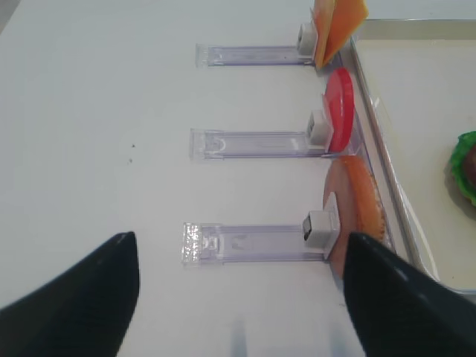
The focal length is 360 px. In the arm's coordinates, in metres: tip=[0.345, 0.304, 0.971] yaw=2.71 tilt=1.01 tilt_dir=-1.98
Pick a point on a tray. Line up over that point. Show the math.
Tray: at (417, 74)
Going straight down, the gripper lands at: (248, 351)
Gap right in the image ≈ 0.220 m
Gap up in the image ≈ 0.314 m
Image right, in the arm's axes = (cos(yaw), sin(yaw)) = (cos(2.71), sin(2.71)) = (-0.908, 0.418)
Image up, in the arm's axes = (-sin(yaw), cos(yaw)) = (-0.418, -0.908)
Move = gap right × image right + gap up × image up = 0.220 × (-0.908, 0.418) + 0.314 × (-0.418, -0.908) = (-0.331, -0.193) m
Target = tip + move = (0.345, 0.304) + (-0.331, -0.193) = (0.014, 0.111) m
Distance to move = √((-0.331)² + (-0.193)²) = 0.383 m
Lined up to begin with (within 0.02 m)? 0.383 ≥ 0.02, so no
